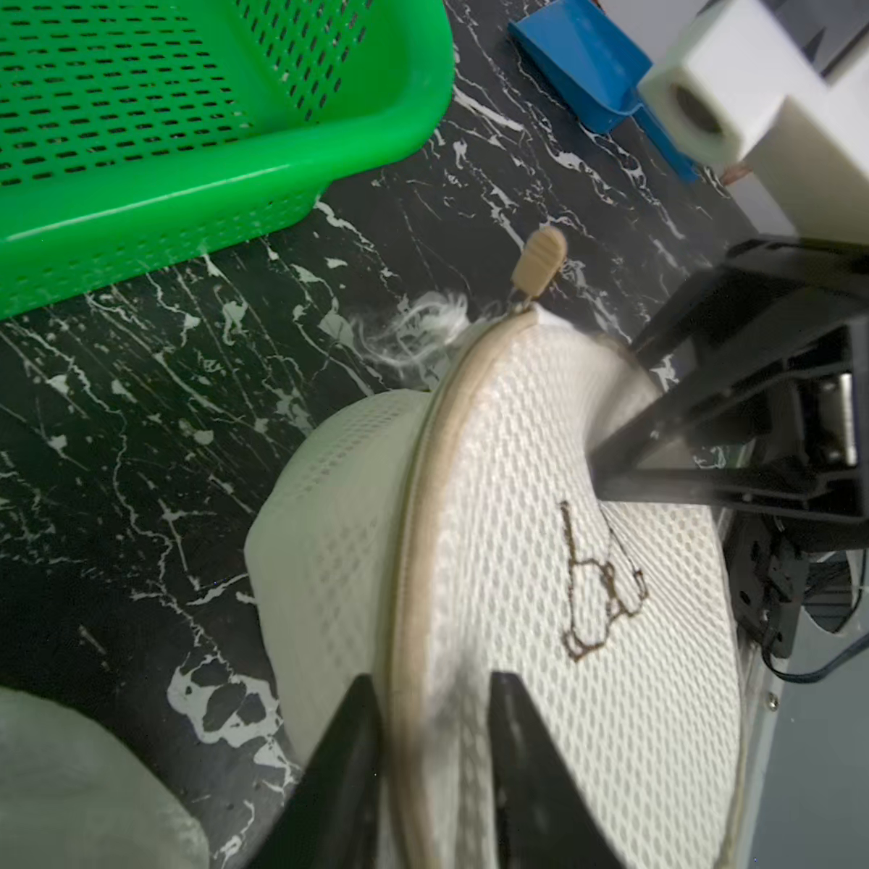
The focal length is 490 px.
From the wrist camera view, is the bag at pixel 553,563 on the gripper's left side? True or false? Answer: False
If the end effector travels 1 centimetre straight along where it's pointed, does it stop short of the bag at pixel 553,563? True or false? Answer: True
